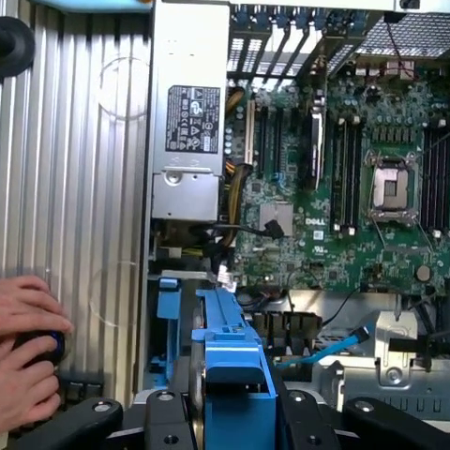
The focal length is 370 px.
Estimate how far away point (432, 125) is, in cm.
49.2
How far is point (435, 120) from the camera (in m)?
0.502
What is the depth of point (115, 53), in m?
0.525
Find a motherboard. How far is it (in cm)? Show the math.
Location: (352, 173)
Edges: (337, 291), (344, 72)
Apparent size = sqrt((344 - 337)**2 + (291 - 72)**2) = 219 px
Real size ~ 29.9 cm
Distance = focal length * real size / apparent size = 370 * 29.9 / 219 = 50.5 cm
